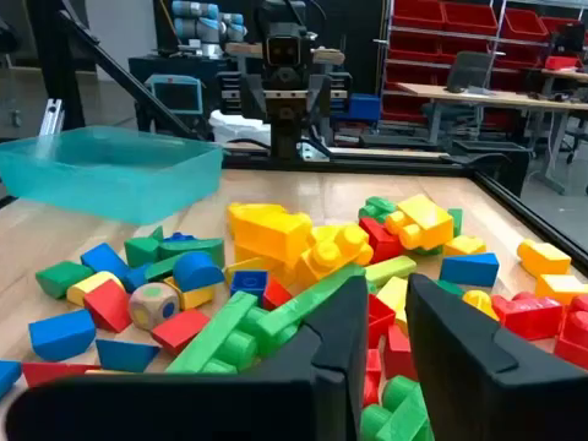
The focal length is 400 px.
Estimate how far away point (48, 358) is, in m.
0.290
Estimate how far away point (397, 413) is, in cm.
24.7
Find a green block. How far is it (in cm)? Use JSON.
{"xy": [67, 273], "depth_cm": 36.5}
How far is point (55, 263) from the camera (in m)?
0.410
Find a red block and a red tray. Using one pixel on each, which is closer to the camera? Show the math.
Red block: pixel (179, 330), depth ≈ 31.4 cm
Red tray: pixel (469, 18), depth ≈ 421.9 cm
Depths: 31.4 < 421.9
Closer: red block
